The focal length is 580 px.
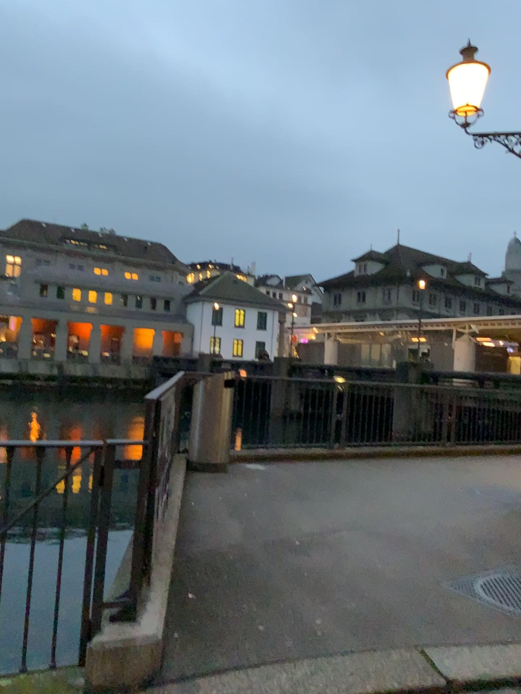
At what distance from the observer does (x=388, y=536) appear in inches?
174

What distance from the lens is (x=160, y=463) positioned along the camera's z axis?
276 centimetres

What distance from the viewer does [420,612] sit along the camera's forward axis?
10.6 feet

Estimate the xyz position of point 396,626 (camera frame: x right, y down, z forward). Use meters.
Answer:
(0.72, 1.52, 3.05)

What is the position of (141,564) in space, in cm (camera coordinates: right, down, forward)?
(-57, 108, 277)

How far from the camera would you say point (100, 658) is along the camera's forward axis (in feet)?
7.95

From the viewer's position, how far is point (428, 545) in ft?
14.1

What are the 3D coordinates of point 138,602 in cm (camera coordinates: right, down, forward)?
(-57, 124, 271)

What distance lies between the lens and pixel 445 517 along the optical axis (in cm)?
491

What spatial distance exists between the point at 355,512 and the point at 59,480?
315 centimetres

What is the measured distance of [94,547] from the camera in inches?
98.7

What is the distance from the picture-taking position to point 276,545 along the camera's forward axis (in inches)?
161

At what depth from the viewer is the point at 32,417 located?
2418 mm

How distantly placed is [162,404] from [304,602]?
58.7 inches

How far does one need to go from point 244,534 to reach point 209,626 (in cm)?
138
